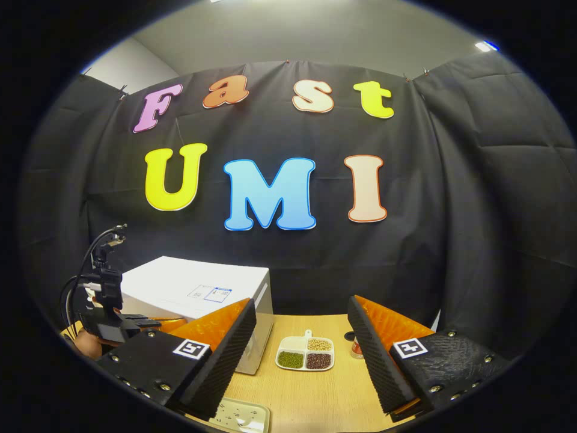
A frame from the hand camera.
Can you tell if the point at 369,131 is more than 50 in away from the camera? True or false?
False
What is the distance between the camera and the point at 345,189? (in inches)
27.0 in
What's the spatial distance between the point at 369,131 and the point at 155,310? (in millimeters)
955 mm
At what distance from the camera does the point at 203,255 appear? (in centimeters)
72.1 cm
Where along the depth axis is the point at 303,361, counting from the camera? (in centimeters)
36.4 cm
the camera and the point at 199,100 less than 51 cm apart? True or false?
False
